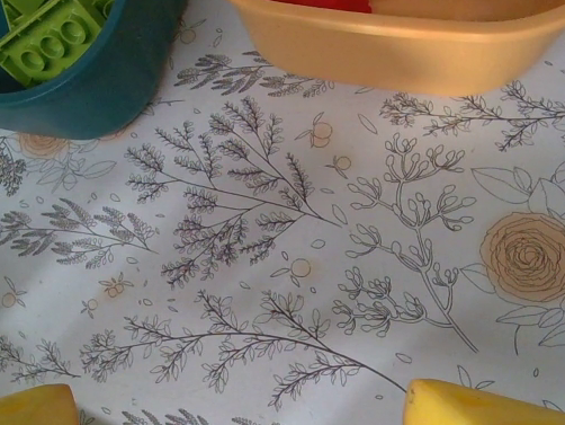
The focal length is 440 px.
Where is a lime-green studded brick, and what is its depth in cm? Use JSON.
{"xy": [53, 37], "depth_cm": 22.4}
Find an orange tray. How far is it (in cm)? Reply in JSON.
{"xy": [432, 40], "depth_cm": 15.1}
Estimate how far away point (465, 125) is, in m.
0.202
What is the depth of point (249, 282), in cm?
21.0
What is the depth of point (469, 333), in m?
0.183
